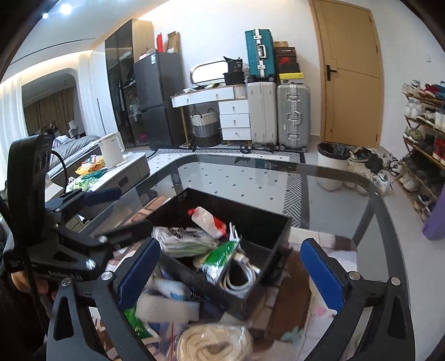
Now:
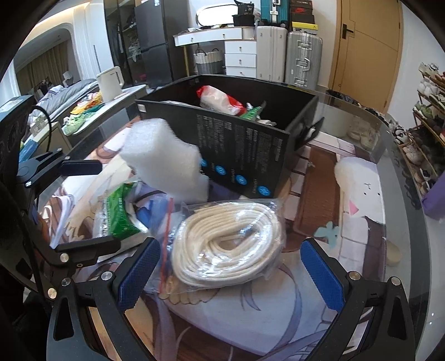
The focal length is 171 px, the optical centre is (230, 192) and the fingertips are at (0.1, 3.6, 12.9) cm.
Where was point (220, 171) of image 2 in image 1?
[206, 298]
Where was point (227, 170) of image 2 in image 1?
[212, 299]
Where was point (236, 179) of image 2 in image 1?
[219, 305]
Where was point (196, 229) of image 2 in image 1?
[191, 340]
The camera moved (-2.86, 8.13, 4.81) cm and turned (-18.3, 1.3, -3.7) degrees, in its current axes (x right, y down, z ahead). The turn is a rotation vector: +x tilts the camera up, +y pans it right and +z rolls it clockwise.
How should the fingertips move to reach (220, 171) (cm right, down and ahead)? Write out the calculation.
Match in image 1: (206, 298)
Lens distortion: too large to triangulate
Depth ≈ 15.2 cm
Right of the camera = (x - centre x) * depth / focal length = (220 - 230) * 15.2 / 171 = -0.9 cm
Down from the camera = (y - centre y) * depth / focal length = (171 - 192) * 15.2 / 171 = -1.9 cm
From the fingertips = (right, down, depth) - fingertips = (-0.9, -1.9, 15.2) - (0.1, 3.6, 12.9) = (-1.0, -5.5, 2.3) cm
Between the fingers? no
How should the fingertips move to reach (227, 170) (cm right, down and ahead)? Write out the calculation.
Match in image 1: (212, 299)
Lens distortion: too large to triangulate
Depth ≈ 14.6 cm
Right of the camera = (x - centre x) * depth / focal length = (227 - 230) * 14.6 / 171 = -0.3 cm
Down from the camera = (y - centre y) * depth / focal length = (170 - 192) * 14.6 / 171 = -1.9 cm
From the fingertips = (right, down, depth) - fingertips = (-0.3, -1.9, 14.6) - (0.1, 3.6, 12.9) = (-0.4, -5.5, 1.7) cm
Between the fingers? no
